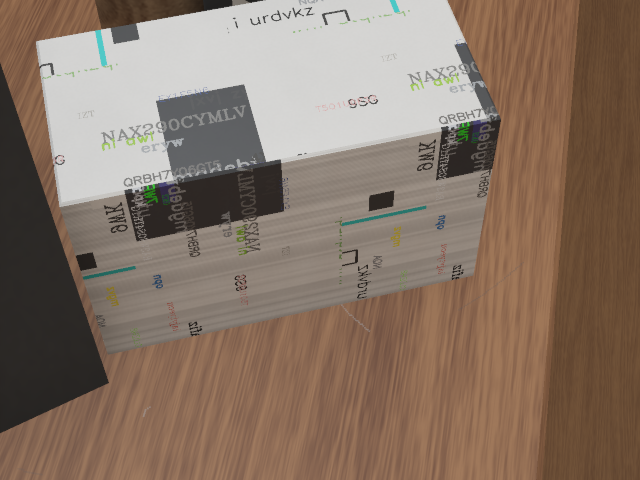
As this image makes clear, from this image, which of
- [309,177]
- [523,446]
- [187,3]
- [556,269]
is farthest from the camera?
[187,3]

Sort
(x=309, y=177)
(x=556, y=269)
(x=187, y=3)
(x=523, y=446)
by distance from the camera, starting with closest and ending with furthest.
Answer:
(x=309, y=177) < (x=523, y=446) < (x=556, y=269) < (x=187, y=3)

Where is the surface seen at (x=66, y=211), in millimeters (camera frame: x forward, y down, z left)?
(306, -8, 68)

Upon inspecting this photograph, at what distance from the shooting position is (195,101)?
32.4 cm

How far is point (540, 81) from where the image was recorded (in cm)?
43.8

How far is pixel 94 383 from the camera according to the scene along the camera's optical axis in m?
0.36

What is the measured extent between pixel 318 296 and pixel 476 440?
0.07m

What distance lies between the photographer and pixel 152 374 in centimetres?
36.5

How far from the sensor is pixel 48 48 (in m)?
0.34

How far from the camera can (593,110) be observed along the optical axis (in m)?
1.47

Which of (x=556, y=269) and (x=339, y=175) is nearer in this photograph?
(x=339, y=175)

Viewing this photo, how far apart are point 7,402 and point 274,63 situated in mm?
130

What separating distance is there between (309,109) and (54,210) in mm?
126

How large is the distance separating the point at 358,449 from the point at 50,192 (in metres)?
0.15

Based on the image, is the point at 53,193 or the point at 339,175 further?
the point at 53,193

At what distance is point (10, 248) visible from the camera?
29.2cm

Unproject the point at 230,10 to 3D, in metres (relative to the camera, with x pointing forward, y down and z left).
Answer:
(0.346, -0.070, 0.027)

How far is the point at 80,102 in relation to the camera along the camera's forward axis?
0.33 meters

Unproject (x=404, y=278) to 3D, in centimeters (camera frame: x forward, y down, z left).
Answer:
(37.6, 1.3, -2.8)

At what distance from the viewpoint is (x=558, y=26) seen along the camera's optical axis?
455 millimetres

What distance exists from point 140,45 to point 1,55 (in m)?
0.13
